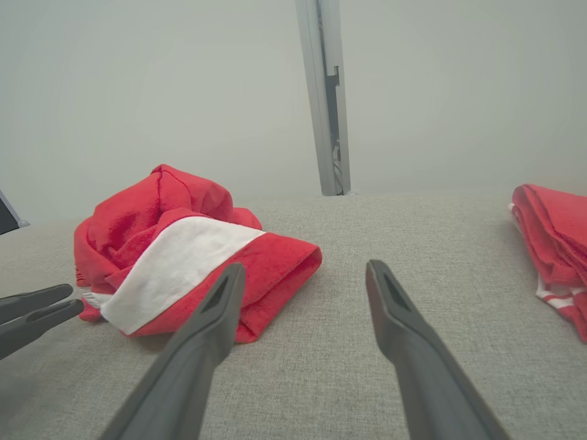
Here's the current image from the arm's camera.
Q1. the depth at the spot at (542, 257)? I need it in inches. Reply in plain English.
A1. 7.7 inches from the camera.

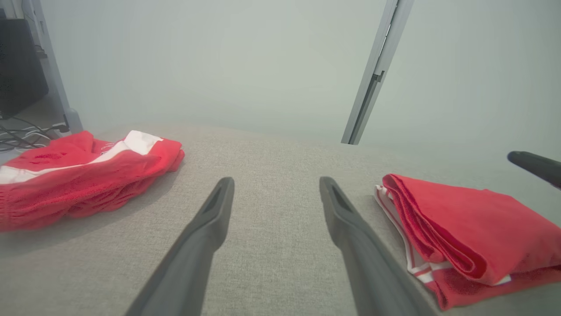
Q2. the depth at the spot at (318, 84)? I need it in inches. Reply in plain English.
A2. 26.7 inches from the camera.

